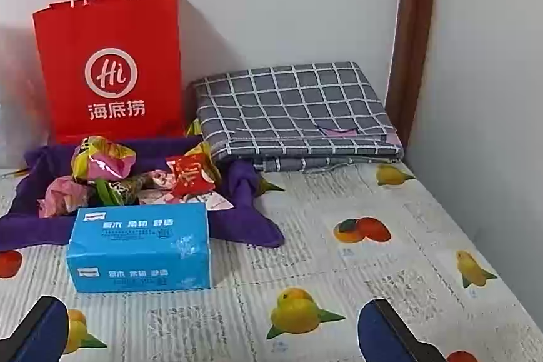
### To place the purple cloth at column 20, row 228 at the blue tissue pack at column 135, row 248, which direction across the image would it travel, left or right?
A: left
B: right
B

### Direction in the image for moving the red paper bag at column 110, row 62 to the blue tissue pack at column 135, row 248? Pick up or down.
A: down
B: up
A

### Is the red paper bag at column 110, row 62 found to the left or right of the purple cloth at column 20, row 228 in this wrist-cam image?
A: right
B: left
A

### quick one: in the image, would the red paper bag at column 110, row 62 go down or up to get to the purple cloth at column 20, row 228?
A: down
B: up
A

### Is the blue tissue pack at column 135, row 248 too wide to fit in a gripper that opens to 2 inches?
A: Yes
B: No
A

